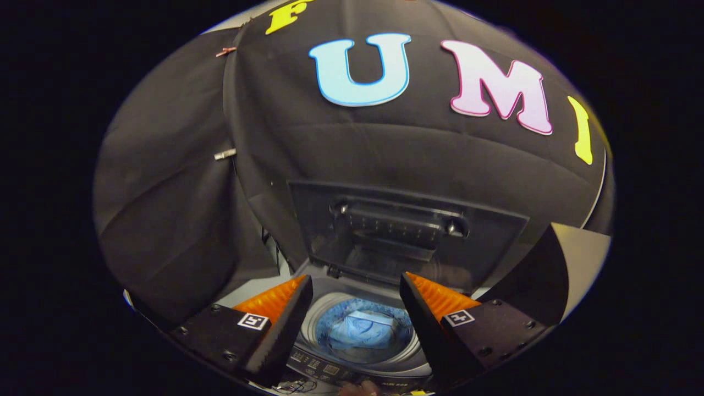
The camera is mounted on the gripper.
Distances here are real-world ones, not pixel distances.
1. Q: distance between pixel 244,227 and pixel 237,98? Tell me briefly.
About 811 millimeters, straight-line.
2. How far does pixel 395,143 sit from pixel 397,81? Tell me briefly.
Roughly 221 millimeters in a straight line.
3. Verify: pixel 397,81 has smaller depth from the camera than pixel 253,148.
Yep
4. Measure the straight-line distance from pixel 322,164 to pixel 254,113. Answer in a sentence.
It comes to 434 millimeters.
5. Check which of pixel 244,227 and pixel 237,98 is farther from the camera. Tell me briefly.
Probably pixel 244,227.
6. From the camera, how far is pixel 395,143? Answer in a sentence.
It's roughly 495 millimeters from the lens.
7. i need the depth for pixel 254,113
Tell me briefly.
591 millimeters, roughly.
